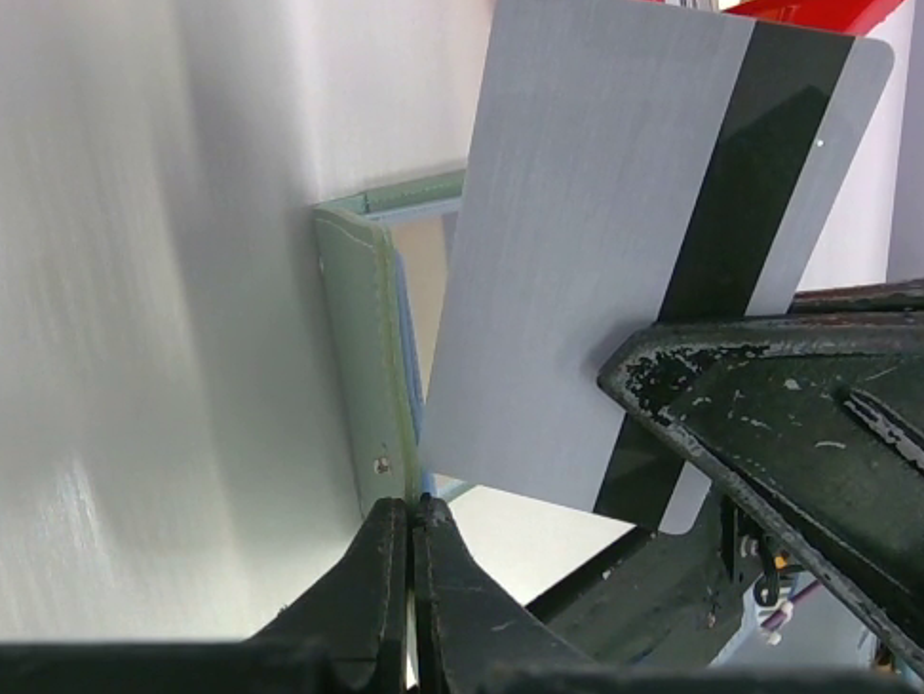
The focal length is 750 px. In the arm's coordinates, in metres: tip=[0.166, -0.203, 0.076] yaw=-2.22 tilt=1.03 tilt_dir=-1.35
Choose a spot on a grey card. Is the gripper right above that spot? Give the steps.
Grey card: pixel (590, 231)
Spot straight below the gripper: (236, 469)
Gap right in the image ~ 0.000 m
Gap up in the image ~ 0.053 m
Image right, in the arm's axes = (cos(yaw), sin(yaw)) = (cos(-2.22), sin(-2.22)) = (-0.605, -0.797)
Image up, in the arm's axes = (-sin(yaw), cos(yaw)) = (0.797, -0.605)
Move = gap right * image right + gap up * image up = 0.000 * (-0.605, -0.797) + 0.053 * (0.797, -0.605) = (0.042, -0.032) m
Goal = tip + move = (0.166, -0.203) + (0.042, -0.032) = (0.208, -0.235) m
Distance to move = sqrt(0.042**2 + (-0.032)**2) = 0.053 m
Lined up (within 0.02 m)? 0.053 >= 0.02, so no
